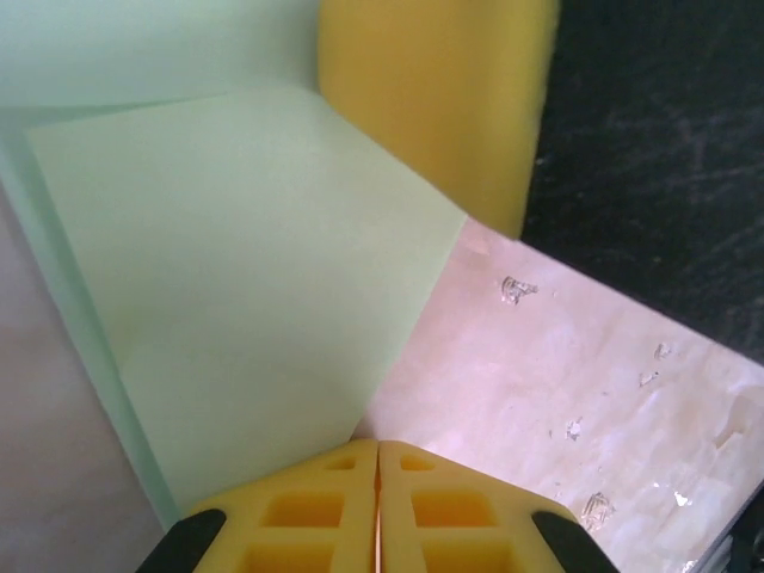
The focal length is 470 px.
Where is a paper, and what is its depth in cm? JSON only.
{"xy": [260, 256], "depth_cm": 7.2}
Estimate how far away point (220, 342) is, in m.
0.071
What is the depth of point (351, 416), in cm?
8.9
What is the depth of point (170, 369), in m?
0.068
